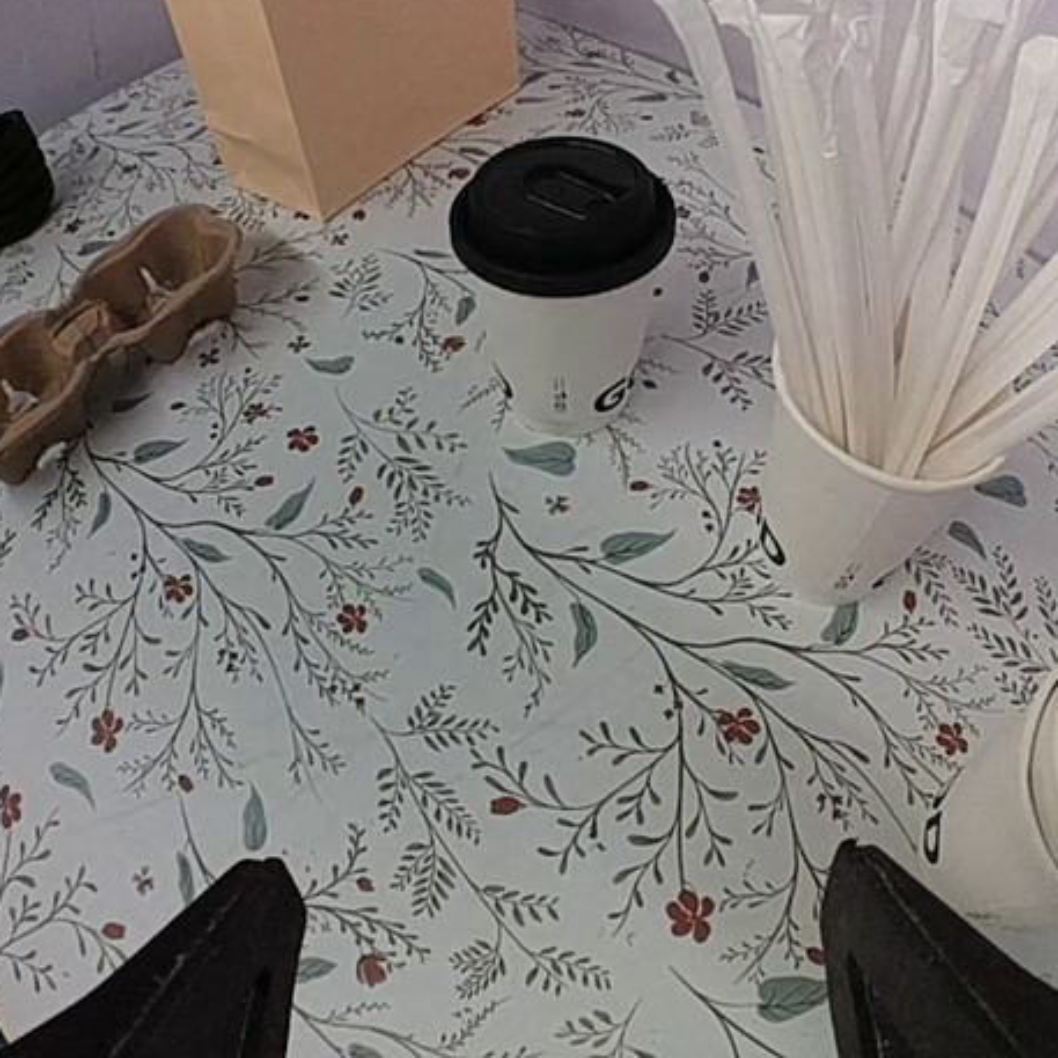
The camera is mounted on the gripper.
If a laser pointer held at the lid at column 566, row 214 put its dot on the brown pulp cup carrier, in which direction across the image was it shining, right or left?
Answer:
Left.
Moving the center of a region of interest from the brown pulp cup carrier over to the lid, is the horizontal move to the left or right?
Answer:
Right.
A helper must lay a rope straight from the camera to one object. Which requires the longest rope, the lid or the brown pulp cup carrier?
Answer:
The brown pulp cup carrier.
Using a camera frame where z increases straight out from the lens, is the z value of the brown pulp cup carrier smaller than that of the lid?
Answer:
No.
